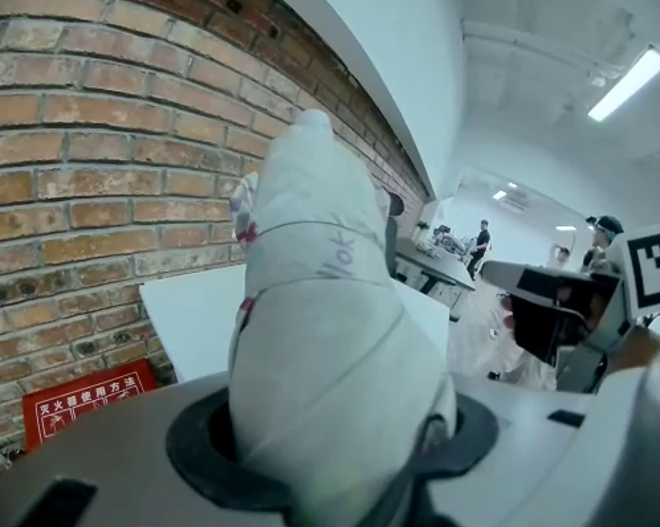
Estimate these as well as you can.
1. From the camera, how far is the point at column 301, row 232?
Somewhere near 8.9 cm.
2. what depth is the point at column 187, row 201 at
It's roughly 37.8 cm from the lens.
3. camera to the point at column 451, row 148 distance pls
I'd estimate 219.7 cm.
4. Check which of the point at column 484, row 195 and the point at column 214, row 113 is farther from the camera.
That would be the point at column 484, row 195.
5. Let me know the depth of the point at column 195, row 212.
Looks like 40.4 cm.
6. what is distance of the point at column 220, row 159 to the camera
The camera is 39.7 cm from the point at column 220, row 159.
